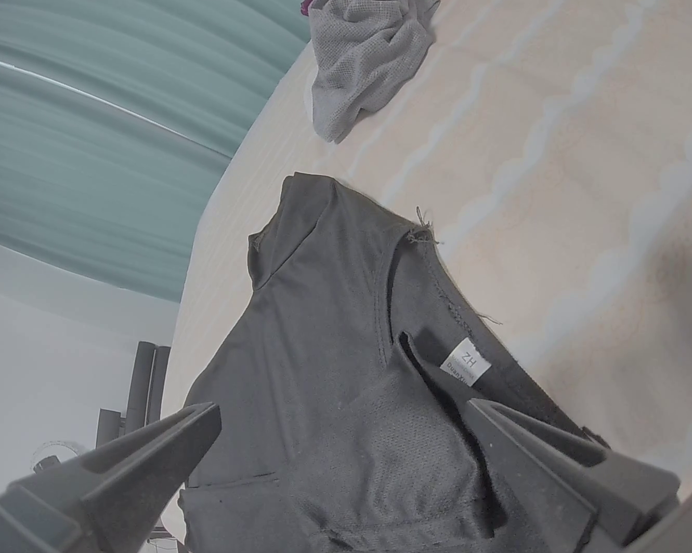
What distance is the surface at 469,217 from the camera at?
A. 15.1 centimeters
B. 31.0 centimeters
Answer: A
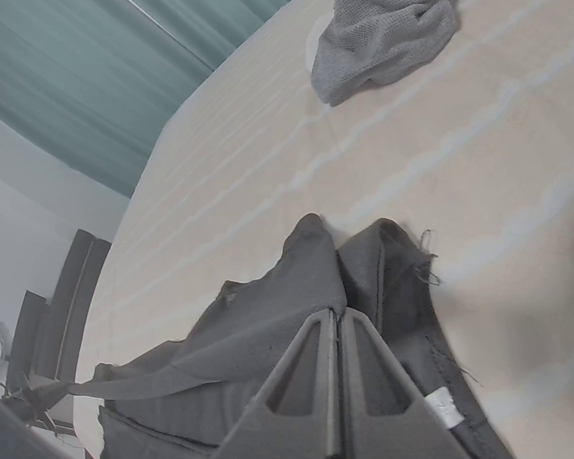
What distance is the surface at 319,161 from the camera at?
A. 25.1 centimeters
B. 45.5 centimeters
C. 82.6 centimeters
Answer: A
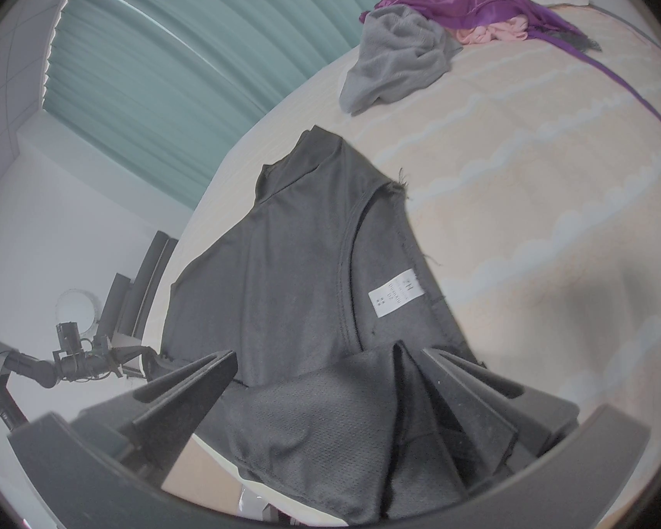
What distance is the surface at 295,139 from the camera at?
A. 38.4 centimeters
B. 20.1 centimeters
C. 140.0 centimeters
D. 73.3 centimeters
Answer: A
